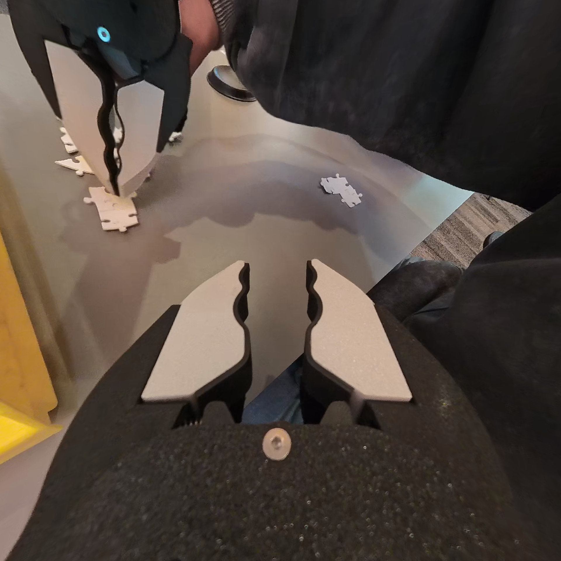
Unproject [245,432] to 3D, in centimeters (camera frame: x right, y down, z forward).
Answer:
(-0.8, 3.3, 5.1)

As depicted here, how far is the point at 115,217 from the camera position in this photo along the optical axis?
0.724 feet

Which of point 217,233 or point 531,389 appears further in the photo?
point 217,233

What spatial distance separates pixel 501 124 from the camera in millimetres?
201

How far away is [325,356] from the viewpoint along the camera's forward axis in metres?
0.072

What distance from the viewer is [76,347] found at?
0.548 ft

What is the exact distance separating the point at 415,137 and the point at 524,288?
18.4cm

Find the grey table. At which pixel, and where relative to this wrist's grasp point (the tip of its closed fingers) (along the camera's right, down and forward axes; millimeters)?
(212, 249), offset (-68, -22, 98)

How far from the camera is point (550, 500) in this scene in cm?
12.0

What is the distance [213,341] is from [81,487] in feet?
0.135

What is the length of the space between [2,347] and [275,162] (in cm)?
33.3

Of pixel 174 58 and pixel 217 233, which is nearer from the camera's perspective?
pixel 174 58

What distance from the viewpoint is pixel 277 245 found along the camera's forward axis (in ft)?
0.885

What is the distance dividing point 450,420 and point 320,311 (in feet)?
0.154

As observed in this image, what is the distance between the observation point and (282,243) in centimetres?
27.4

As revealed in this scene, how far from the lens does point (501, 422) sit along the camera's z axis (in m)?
0.151

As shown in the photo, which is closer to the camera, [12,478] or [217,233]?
[12,478]

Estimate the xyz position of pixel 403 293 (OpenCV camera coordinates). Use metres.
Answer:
(0.192, 0.020, 0.366)
